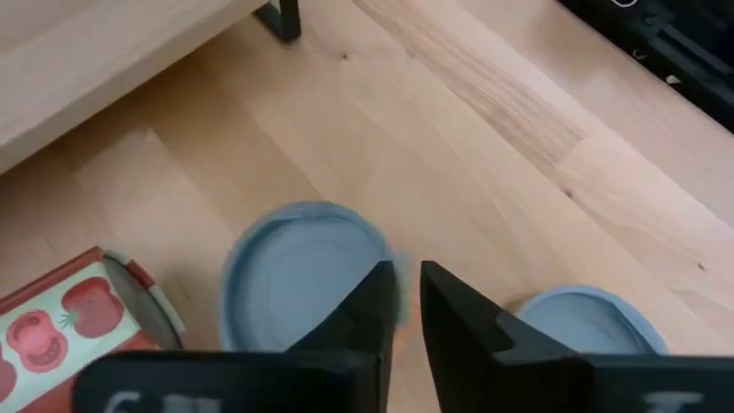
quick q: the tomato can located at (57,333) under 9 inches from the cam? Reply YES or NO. YES
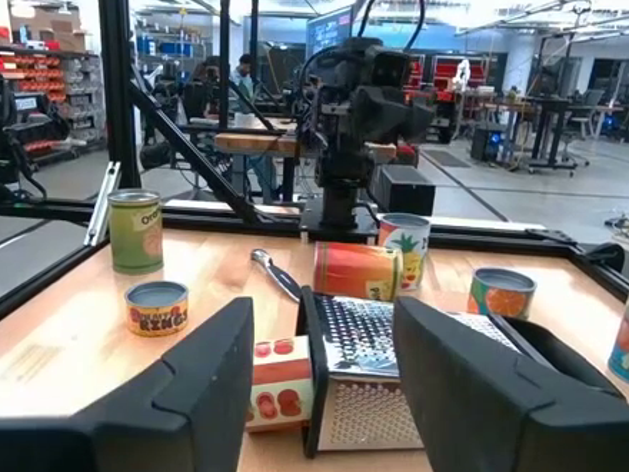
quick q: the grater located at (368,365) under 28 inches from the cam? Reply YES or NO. YES
